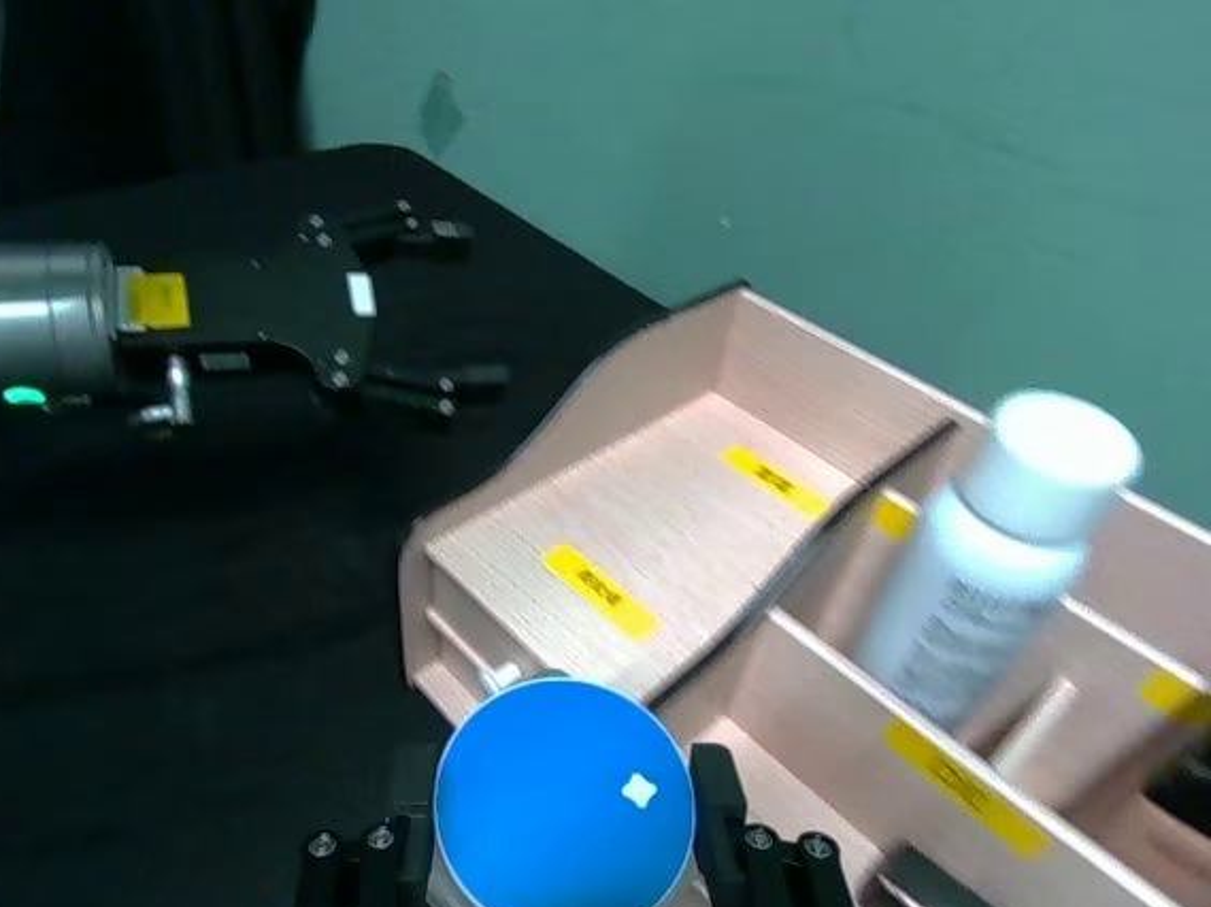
the bottle located at (994, 552) longest dimension:
100mm
farthest of the blue lid and the bottle located at (994, 552):
The bottle
